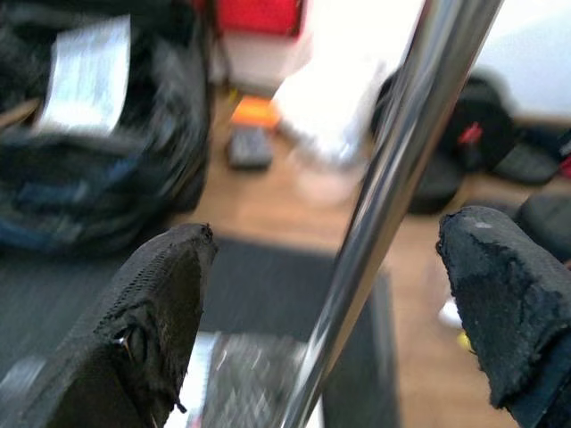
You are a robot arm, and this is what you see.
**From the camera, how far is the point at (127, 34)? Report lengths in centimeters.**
63.3 centimeters

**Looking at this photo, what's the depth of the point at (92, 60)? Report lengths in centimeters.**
65.0 centimeters

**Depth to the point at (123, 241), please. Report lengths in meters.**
0.573 meters

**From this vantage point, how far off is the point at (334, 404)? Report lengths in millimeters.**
451 millimeters

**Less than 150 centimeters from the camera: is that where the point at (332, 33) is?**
yes

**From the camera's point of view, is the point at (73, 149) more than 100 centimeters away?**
no

